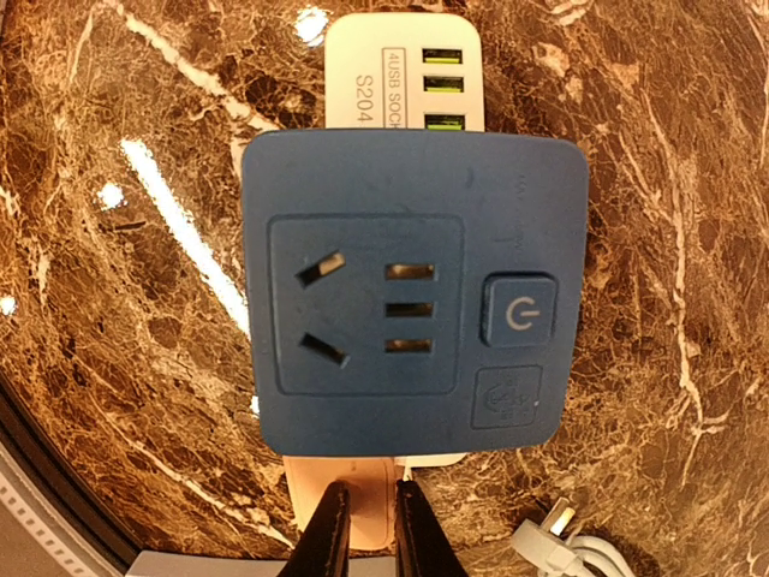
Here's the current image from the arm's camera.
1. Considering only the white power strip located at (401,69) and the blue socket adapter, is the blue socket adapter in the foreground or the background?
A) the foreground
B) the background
A) the foreground
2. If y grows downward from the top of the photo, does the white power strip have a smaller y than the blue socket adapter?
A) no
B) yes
B) yes
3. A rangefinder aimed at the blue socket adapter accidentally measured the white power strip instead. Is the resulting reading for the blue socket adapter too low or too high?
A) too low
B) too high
B) too high
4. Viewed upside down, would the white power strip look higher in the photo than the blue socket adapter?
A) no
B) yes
A) no
